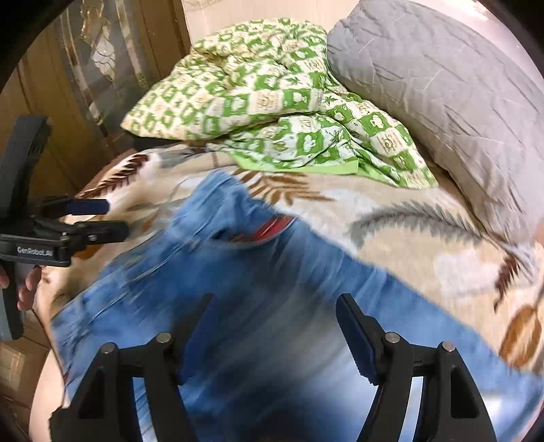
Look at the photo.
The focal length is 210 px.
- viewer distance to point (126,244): 238 mm.
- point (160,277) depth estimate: 173 mm.
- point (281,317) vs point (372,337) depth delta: 101 mm.
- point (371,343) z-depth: 70 mm.
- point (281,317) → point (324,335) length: 41 mm.
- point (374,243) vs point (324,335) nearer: Point (324,335).
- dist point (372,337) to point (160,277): 178 mm.
